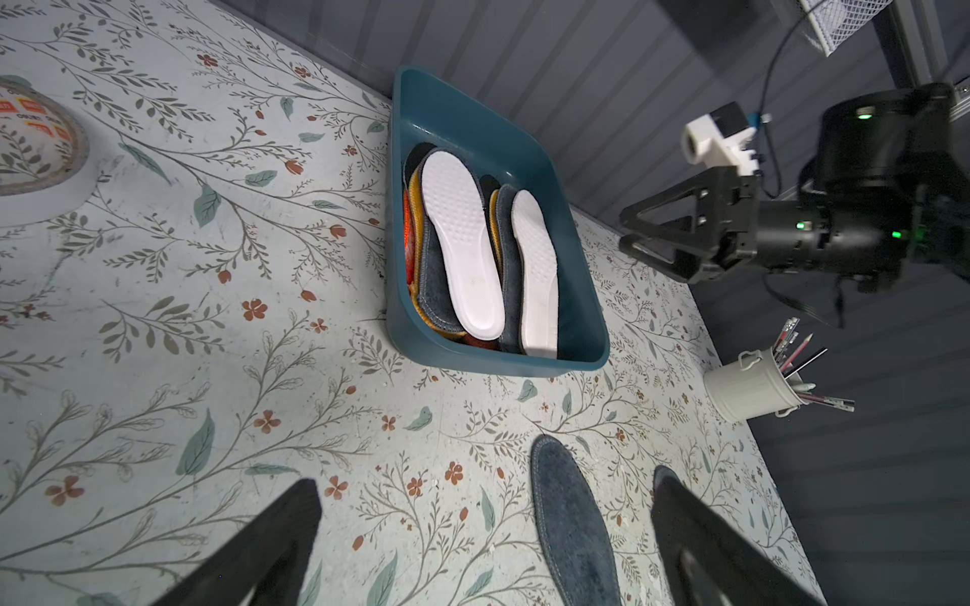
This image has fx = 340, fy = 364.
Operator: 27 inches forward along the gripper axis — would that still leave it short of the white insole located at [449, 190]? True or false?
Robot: False
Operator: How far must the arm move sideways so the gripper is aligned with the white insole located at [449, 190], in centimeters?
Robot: 4 centimeters to the left
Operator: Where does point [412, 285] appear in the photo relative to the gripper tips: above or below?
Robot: Above
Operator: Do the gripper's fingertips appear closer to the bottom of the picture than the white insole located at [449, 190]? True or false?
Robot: True
